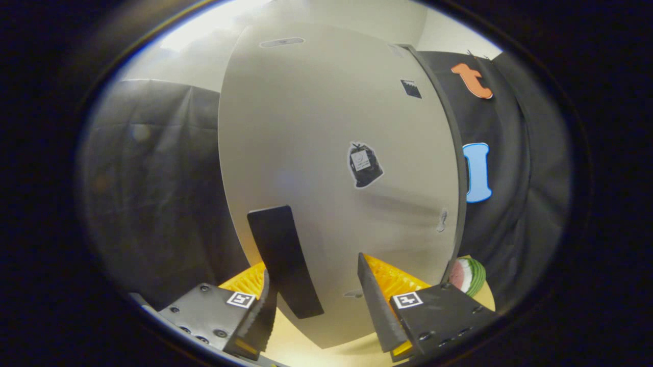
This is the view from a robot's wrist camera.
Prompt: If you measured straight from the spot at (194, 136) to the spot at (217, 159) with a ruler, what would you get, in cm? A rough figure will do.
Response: 22 cm

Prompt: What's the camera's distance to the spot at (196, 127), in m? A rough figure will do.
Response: 0.62 m

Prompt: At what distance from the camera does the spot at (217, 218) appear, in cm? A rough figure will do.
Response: 76 cm

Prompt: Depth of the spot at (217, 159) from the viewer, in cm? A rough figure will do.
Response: 79 cm

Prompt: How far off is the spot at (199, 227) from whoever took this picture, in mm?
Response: 640 mm

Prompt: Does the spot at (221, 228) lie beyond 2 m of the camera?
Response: no

